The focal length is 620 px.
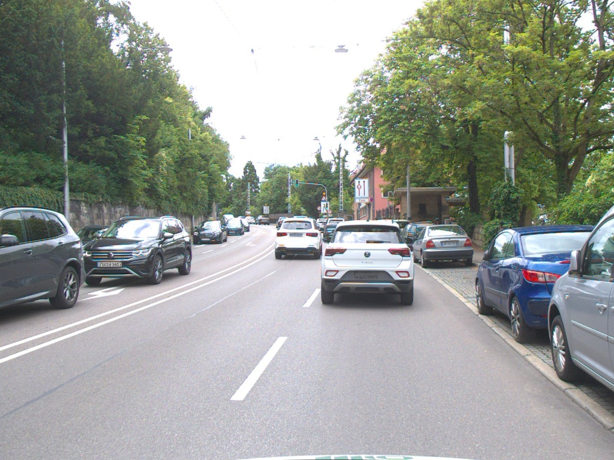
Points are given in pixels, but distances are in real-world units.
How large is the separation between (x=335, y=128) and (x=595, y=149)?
15810 millimetres

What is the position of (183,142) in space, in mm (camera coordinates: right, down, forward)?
(-9065, -6100, 45760)

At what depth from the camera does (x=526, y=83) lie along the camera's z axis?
20.1 m

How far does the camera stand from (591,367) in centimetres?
623

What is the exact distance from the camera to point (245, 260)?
2445 cm

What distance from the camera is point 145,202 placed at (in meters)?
37.1

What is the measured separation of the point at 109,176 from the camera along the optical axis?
30564mm

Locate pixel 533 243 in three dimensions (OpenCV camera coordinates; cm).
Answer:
(328, 18, 885)

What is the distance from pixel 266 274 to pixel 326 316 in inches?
313

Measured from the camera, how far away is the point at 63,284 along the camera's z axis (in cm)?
1113

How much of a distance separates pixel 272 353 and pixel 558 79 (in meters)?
13.2

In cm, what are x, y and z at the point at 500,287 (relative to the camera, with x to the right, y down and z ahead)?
(287, 82, 909)

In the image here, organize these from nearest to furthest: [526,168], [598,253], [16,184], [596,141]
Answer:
1. [598,253]
2. [596,141]
3. [16,184]
4. [526,168]

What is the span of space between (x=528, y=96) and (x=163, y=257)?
1260 cm

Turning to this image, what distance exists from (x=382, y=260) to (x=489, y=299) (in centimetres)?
191

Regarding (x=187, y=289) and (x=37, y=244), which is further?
(x=187, y=289)

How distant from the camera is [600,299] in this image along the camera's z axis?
5012 mm

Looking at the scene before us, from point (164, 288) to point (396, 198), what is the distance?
36.5m

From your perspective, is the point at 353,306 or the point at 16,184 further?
the point at 16,184

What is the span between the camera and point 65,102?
2467 cm

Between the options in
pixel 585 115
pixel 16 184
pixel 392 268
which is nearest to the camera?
pixel 392 268

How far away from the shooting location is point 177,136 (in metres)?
46.6

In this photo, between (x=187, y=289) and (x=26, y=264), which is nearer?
(x=26, y=264)
